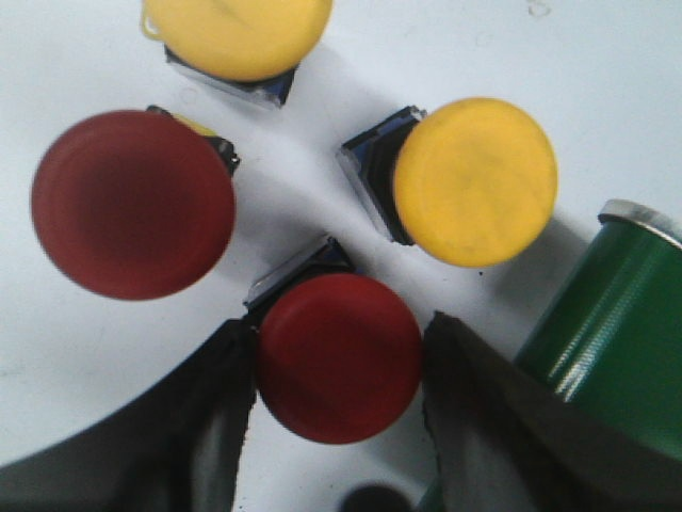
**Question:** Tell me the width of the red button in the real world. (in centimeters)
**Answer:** 3.6

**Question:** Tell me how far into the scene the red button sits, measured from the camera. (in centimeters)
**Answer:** 11.3

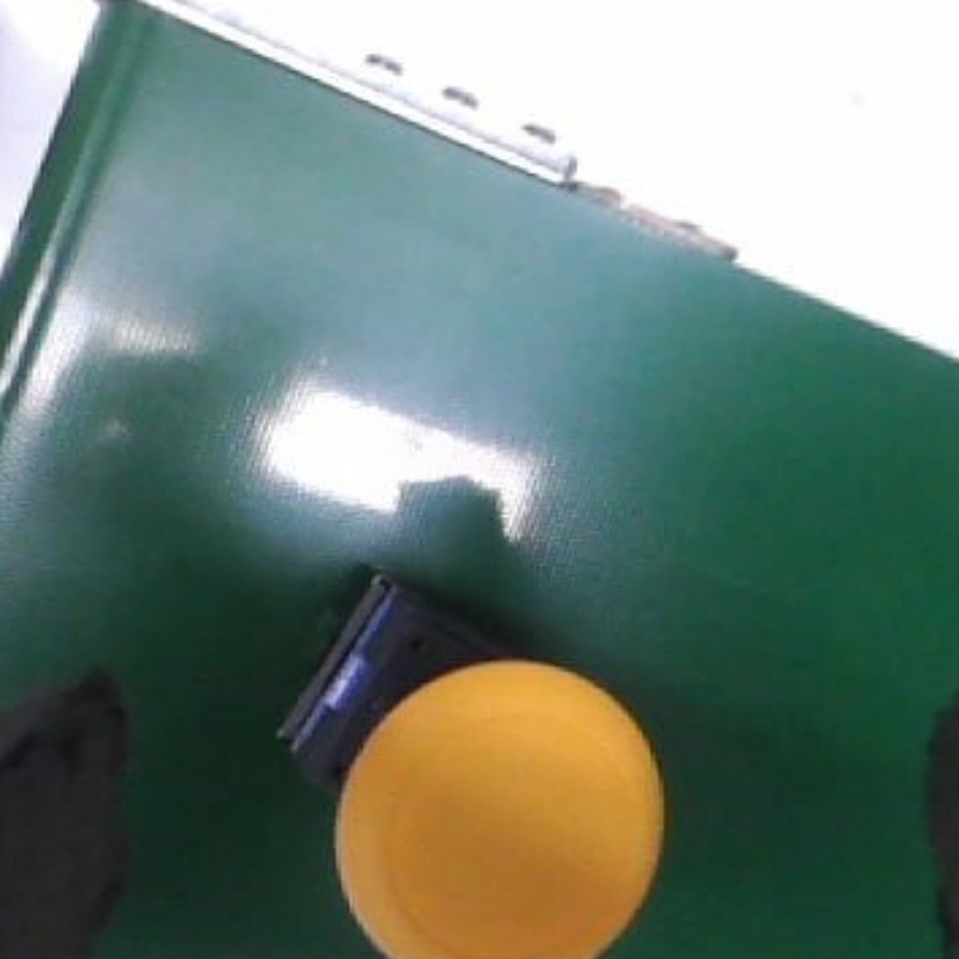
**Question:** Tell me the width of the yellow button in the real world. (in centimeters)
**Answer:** 3.9

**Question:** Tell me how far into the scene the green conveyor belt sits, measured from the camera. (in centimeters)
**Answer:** 24.0

